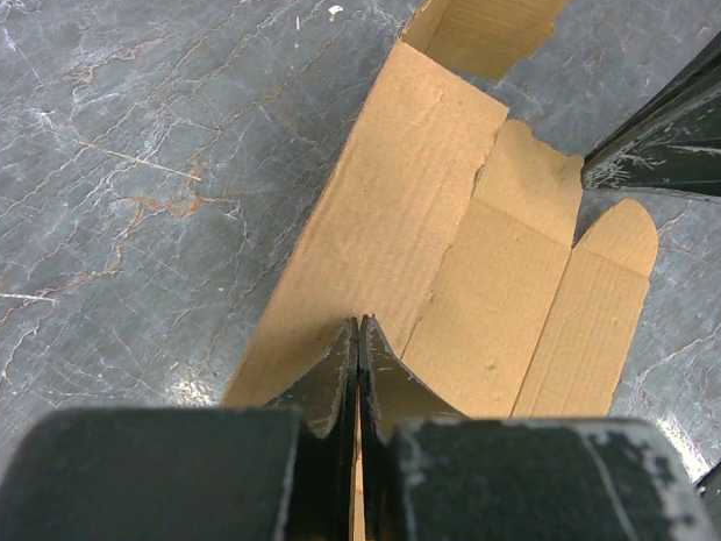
Query: How far from the camera would you say the spot at pixel 256,220 is, in inches? Number only.
Result: 9.3
Query: What's the distance between the spot at pixel 84,220 and the spot at pixel 475,84, in inches? Number only.
Result: 8.8
Query: Range to the spot at pixel 349,162, in inches? Number only.
Result: 6.1
Query: How far away does the spot at pixel 25,158 sit from the point where this was shot, in inches? Number only.
Result: 8.6
Query: is the spot at pixel 84,220 further away than 21 inches from cam
Answer yes or no.
Result: no
Query: depth of the spot at pixel 475,84
[inches] Number only.
Result: 10.5
